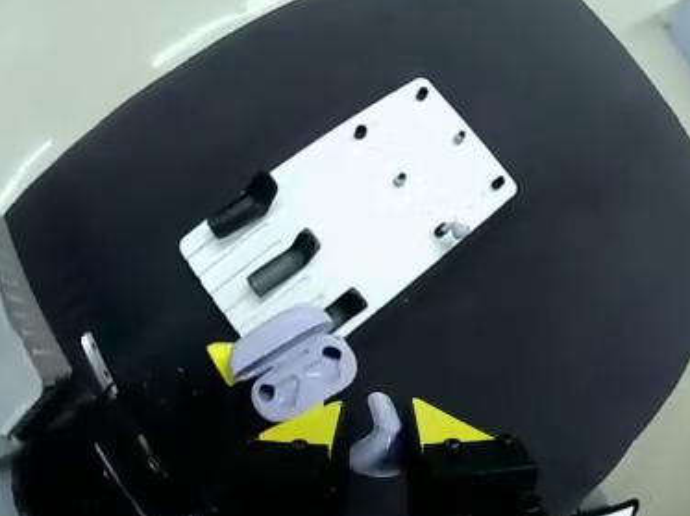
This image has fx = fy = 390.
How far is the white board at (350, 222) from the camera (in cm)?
35.8
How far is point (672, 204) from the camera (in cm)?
43.6
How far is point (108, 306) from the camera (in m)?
0.299
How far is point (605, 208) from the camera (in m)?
0.409
